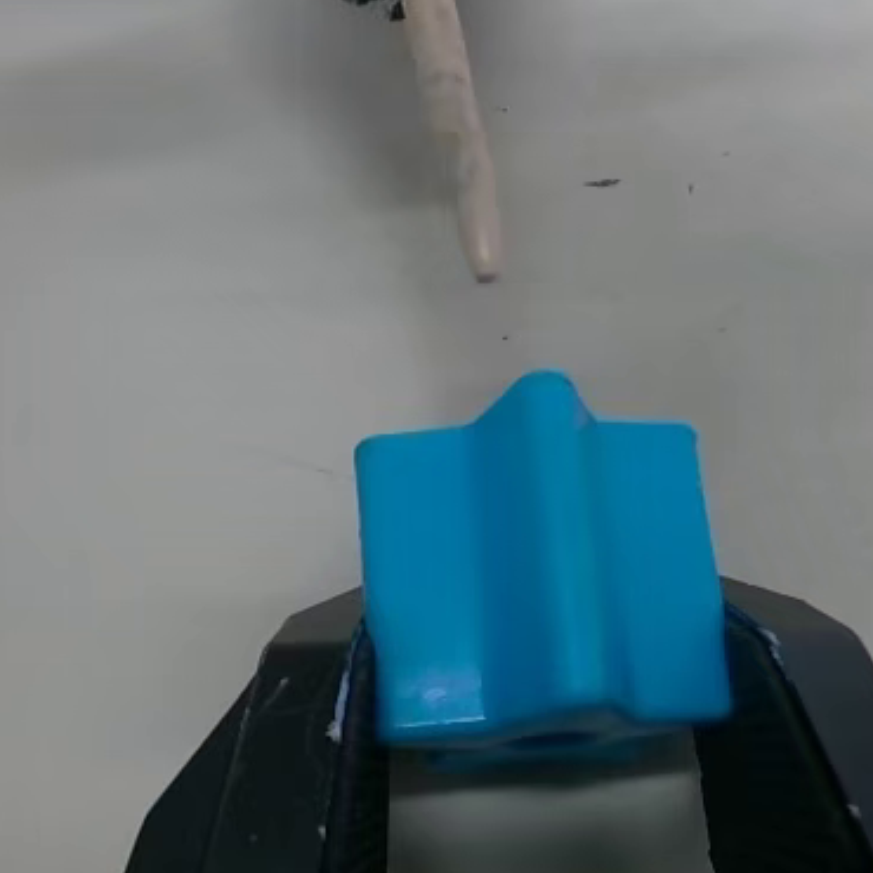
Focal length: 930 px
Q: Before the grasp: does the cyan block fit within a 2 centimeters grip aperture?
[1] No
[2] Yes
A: 1
